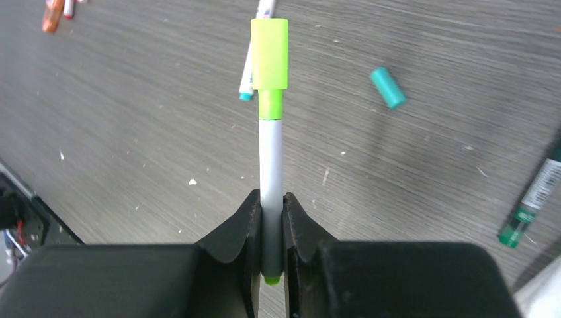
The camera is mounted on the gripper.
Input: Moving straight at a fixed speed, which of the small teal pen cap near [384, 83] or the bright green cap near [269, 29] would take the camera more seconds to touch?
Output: the small teal pen cap
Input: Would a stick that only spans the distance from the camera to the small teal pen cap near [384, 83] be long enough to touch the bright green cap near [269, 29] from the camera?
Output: yes
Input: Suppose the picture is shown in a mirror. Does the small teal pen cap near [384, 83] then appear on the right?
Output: no
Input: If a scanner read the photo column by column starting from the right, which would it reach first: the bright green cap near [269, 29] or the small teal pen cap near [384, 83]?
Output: the small teal pen cap
